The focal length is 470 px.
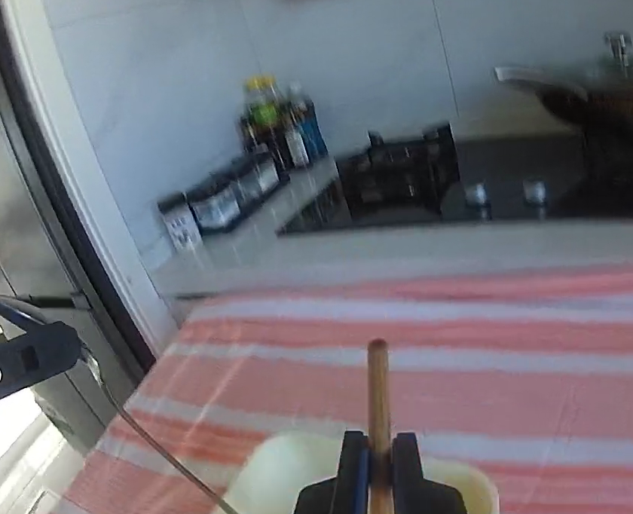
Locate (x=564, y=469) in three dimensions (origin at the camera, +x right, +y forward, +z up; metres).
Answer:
(0.202, 0.312, -0.172)

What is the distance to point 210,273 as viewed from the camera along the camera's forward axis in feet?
2.516

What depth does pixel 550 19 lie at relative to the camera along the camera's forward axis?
814 millimetres

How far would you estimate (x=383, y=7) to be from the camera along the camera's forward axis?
96.4 cm

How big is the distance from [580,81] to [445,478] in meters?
0.583

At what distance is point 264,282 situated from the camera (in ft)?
2.314

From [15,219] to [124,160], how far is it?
0.341 metres

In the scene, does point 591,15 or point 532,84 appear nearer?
point 532,84

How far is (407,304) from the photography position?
0.561 m

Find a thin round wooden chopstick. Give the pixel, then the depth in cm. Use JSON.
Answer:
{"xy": [379, 396], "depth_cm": 12.7}

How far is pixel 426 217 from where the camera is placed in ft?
2.236

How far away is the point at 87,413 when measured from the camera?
1.341 meters

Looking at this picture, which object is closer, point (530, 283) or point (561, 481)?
point (561, 481)

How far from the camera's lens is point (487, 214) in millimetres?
634

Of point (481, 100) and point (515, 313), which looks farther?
point (481, 100)

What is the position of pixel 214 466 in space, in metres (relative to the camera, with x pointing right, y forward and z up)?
(-0.113, 0.446, -0.216)

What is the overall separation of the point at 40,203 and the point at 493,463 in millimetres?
854

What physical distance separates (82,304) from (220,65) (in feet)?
2.069
